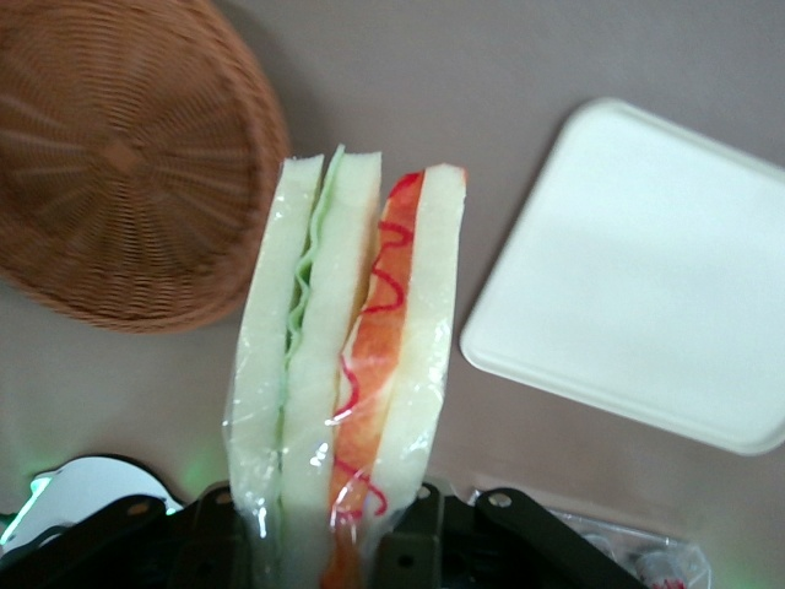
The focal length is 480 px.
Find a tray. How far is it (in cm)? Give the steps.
Position in the image: (638, 271)
Edge pixels: (614, 413), (704, 137)
Apparent span = sqrt((704 - 614)^2 + (413 - 137)^2) = 290 px
Actual span ≈ 28.2 cm
Depth = focal length * actual span / apparent span = 480 * 28.2 / 290 = 46.7 cm
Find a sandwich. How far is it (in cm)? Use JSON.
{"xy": [350, 368], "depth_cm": 10.7}
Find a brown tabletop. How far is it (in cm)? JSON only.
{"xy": [491, 98], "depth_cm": 37.5}
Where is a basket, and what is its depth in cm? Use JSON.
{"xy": [123, 158], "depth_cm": 38.7}
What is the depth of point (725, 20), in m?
0.35
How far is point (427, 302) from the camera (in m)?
0.11
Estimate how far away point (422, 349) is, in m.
0.11
